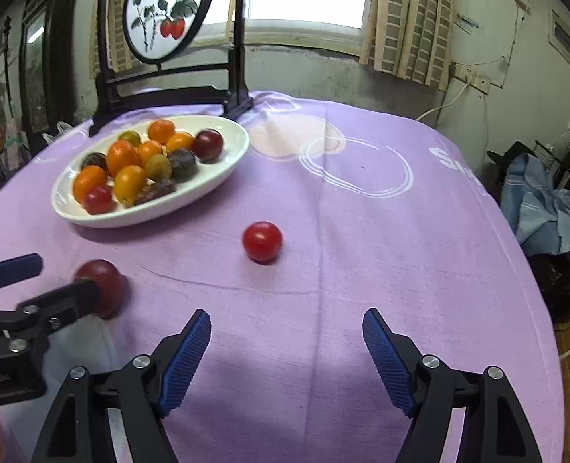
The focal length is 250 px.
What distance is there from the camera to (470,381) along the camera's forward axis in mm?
57

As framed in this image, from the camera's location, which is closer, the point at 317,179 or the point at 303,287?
the point at 303,287

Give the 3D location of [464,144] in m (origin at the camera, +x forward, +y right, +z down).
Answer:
(0.860, 0.819, -0.417)

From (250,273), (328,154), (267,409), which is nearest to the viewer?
(267,409)

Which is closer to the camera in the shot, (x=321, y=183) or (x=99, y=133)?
(x=321, y=183)

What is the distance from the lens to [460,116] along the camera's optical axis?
788 mm

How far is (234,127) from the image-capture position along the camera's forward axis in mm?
304

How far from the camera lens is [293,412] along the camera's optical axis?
10.8 cm

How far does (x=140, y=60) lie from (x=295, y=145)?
414 mm

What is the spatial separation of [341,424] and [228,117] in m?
0.417

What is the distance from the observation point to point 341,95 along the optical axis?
2.954 ft

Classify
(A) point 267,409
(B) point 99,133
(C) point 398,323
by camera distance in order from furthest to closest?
(B) point 99,133 → (C) point 398,323 → (A) point 267,409

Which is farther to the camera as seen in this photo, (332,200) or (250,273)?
(332,200)

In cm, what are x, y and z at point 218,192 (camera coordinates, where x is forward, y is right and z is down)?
(24.5, -6.8, -4.0)

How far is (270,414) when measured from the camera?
107 mm

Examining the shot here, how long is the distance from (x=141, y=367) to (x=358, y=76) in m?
1.077

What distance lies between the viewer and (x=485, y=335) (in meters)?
0.137

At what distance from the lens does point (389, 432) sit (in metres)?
0.096

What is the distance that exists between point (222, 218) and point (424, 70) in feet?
2.873

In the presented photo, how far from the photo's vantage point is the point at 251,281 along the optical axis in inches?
6.80

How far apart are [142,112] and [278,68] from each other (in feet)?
2.143

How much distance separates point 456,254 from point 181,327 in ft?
0.804

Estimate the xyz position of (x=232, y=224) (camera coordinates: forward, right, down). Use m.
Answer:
(0.212, -0.046, -0.006)
